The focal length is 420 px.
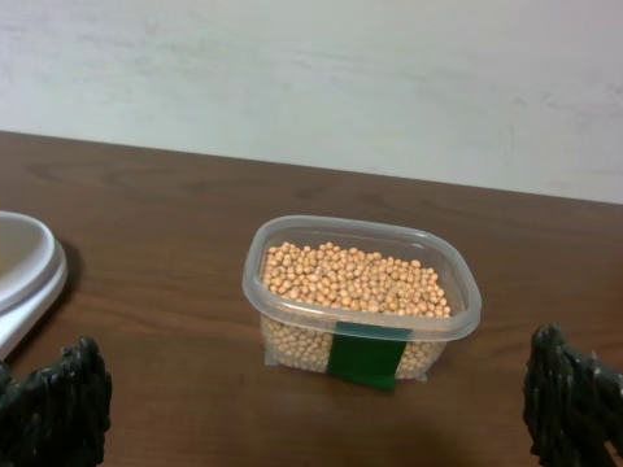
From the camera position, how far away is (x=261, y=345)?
0.319 m

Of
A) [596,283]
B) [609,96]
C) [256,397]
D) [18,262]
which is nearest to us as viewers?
[256,397]

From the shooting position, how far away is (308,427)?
0.266m

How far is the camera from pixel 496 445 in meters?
0.272

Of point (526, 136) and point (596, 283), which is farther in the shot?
point (526, 136)

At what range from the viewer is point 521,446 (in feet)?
0.897

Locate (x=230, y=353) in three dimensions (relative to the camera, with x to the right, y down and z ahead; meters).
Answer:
(-0.060, 0.088, 0.309)

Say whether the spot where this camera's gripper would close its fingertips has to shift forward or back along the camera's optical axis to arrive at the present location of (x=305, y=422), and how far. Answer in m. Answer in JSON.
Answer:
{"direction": "forward", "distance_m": 0.173}

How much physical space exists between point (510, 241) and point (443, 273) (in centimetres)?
24.0

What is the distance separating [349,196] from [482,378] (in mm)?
293

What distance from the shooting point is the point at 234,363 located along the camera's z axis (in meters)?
0.301

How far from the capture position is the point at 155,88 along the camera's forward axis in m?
0.565

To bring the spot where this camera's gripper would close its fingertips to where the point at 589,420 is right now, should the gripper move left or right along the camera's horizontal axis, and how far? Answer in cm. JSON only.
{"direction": "right", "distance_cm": 4.7}

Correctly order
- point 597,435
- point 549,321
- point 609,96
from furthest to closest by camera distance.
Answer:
1. point 609,96
2. point 549,321
3. point 597,435

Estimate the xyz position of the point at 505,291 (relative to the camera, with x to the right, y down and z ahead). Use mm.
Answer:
(196, 58, 426)

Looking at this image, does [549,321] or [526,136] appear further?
[526,136]

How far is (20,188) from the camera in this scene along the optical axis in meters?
0.476

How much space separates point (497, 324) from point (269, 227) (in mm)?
223

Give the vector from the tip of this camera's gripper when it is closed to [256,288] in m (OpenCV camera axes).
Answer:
(-0.034, 0.000, 0.170)

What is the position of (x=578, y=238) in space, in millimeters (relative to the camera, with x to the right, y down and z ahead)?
(346, 6, 546)

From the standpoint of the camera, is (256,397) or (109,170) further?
(109,170)

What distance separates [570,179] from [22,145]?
2.640 ft

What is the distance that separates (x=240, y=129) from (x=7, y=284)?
0.382 metres

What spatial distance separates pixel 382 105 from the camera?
0.586m

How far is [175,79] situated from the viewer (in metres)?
0.559

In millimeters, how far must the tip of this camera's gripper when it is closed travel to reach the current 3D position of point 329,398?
207

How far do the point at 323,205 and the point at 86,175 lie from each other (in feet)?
0.980
